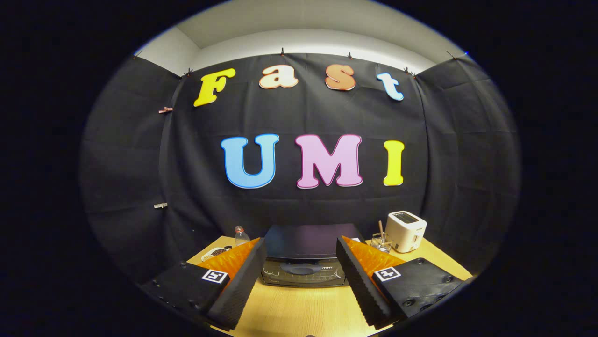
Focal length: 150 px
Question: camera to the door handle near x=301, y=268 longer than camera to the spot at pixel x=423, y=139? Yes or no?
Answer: no

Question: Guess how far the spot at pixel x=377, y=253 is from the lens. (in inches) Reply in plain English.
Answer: The spot at pixel x=377, y=253 is at a depth of 3.7 in.

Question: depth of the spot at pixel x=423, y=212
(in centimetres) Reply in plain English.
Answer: The estimated depth of the spot at pixel x=423, y=212 from the camera is 80.7 cm.

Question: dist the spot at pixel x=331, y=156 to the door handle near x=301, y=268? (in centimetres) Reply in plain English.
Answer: Taking depth into account, the spot at pixel x=331, y=156 and the door handle near x=301, y=268 are 61.3 cm apart.

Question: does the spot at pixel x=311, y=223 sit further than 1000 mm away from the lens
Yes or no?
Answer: no

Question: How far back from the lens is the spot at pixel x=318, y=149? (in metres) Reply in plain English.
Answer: The spot at pixel x=318, y=149 has a depth from the camera of 0.771 m.

